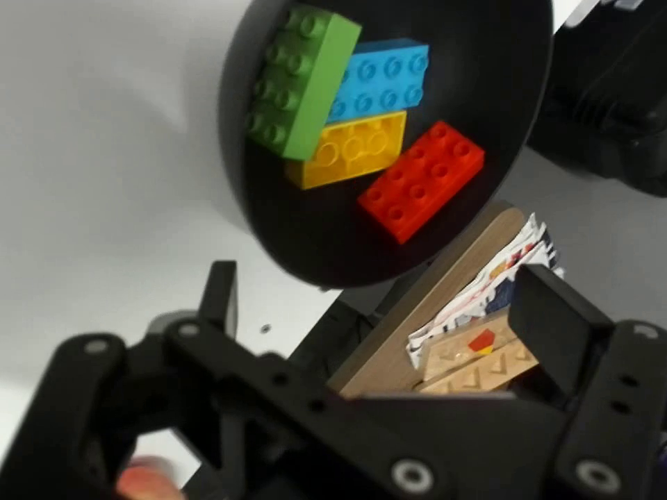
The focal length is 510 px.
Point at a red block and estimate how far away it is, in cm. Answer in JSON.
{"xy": [422, 182], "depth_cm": 27.5}
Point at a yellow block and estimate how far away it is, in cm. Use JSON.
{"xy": [358, 148], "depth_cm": 26.4}
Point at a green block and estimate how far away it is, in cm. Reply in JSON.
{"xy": [313, 90], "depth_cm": 21.6}
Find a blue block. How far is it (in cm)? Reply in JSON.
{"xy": [385, 80], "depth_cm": 24.9}
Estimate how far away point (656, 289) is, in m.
1.121
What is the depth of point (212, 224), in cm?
27.5
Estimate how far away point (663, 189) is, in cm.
106.5
